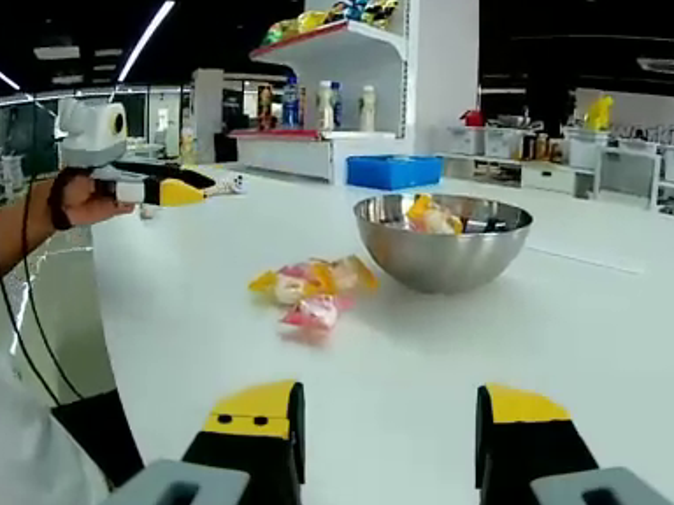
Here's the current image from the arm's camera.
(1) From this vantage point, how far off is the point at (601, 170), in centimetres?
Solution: 187 cm, roughly.
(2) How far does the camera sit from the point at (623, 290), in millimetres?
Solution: The point at (623, 290) sits about 361 mm away.
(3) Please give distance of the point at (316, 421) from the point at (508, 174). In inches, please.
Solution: That's roughly 121 in.
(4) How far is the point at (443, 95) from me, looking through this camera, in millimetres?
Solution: Approximately 3053 mm.
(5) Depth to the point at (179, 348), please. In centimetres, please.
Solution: Estimated at 30 cm.
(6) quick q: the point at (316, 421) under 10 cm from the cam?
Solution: no
